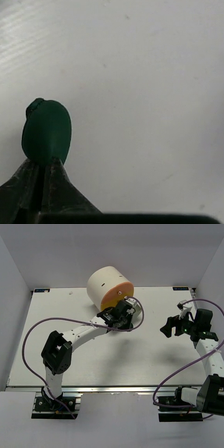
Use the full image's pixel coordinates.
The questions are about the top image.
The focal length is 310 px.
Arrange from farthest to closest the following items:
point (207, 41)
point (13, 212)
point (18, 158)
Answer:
point (207, 41)
point (18, 158)
point (13, 212)

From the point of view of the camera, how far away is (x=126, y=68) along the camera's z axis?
292mm

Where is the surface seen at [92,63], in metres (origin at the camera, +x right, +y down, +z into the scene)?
(-0.018, -0.043, 0.280)

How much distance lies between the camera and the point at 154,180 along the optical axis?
12.24 inches

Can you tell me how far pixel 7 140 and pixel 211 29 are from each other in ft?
0.728

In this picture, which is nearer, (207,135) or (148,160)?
(148,160)

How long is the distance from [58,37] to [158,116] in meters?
0.121

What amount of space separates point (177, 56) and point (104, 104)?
0.282 ft

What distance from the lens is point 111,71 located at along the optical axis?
287 mm

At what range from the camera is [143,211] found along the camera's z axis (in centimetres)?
30.9

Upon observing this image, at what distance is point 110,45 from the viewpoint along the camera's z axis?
285mm

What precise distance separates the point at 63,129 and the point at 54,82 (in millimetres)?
132

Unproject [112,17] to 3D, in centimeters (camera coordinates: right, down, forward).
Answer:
(0.0, -8.4, 28.4)

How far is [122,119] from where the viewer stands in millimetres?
294

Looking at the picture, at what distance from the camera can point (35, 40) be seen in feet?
0.851

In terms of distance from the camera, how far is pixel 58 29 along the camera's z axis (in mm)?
266

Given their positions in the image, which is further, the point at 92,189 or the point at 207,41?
the point at 207,41
